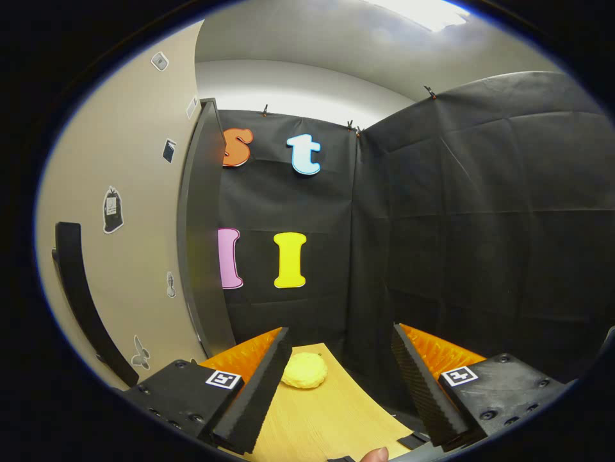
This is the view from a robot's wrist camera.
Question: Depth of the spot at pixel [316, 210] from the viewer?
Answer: 1041 millimeters

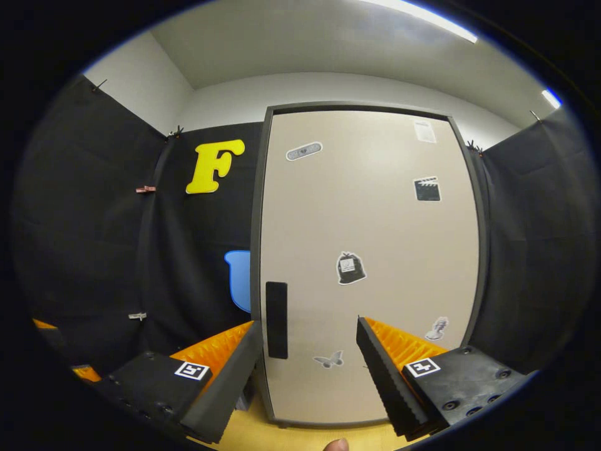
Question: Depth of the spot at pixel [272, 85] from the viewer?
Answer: 1041 millimeters

